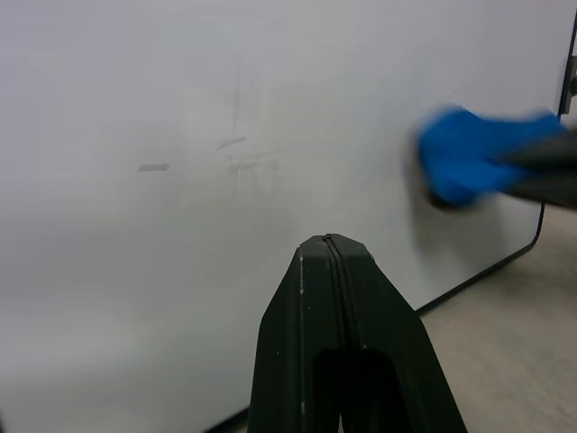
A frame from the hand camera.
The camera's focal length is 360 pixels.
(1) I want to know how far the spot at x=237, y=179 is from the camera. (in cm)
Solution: 13.9 centimetres
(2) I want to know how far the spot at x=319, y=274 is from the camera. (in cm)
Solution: 7.2 centimetres
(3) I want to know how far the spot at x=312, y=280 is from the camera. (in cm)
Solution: 7.1 centimetres
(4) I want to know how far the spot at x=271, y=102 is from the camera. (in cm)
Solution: 14.2 centimetres
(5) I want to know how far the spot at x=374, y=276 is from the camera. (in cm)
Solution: 7.3 centimetres
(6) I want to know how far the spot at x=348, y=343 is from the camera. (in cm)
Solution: 6.2 centimetres
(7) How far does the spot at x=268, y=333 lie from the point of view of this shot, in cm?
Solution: 7.0 centimetres
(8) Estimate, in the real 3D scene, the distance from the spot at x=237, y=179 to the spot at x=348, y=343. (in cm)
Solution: 9.1 centimetres
